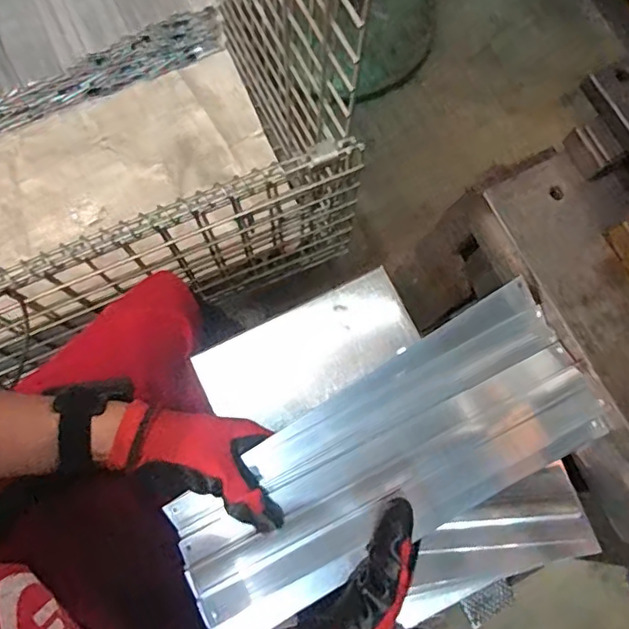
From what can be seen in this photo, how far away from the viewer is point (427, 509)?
1.343 ft

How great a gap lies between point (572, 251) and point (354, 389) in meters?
0.204

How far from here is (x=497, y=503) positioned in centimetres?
53.6

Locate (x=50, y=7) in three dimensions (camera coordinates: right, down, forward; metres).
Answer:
(-0.549, -0.639, 1.153)

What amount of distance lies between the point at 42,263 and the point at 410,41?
33.85 inches

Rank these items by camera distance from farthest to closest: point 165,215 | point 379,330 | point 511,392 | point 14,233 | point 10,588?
1. point 14,233
2. point 165,215
3. point 379,330
4. point 511,392
5. point 10,588

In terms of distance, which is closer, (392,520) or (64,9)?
(392,520)

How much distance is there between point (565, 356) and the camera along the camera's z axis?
0.454 metres

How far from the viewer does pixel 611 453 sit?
0.538 metres

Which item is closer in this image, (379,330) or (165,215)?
(379,330)

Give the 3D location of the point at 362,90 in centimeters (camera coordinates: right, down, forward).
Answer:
(9.8, -46.1, 116.9)

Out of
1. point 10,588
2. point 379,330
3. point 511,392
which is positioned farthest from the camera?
point 379,330

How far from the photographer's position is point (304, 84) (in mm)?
760

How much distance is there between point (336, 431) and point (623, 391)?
21.3 cm

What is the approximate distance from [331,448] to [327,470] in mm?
17

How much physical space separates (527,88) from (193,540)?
45.16 inches

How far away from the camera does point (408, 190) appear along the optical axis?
1180 mm

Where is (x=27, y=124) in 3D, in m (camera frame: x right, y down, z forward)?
(-0.541, -0.357, 1.045)

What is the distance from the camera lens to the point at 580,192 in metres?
0.459

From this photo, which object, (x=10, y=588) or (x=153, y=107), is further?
(x=153, y=107)

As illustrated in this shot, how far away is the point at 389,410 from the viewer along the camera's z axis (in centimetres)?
44.1

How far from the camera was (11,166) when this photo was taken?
1027 millimetres
